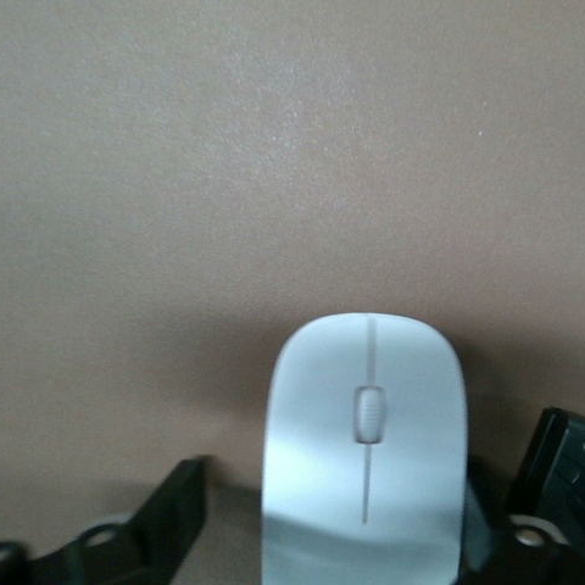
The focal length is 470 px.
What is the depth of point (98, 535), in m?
0.11
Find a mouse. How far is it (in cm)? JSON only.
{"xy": [366, 425], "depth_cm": 13.5}
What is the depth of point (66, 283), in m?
0.15
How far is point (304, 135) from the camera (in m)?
0.14
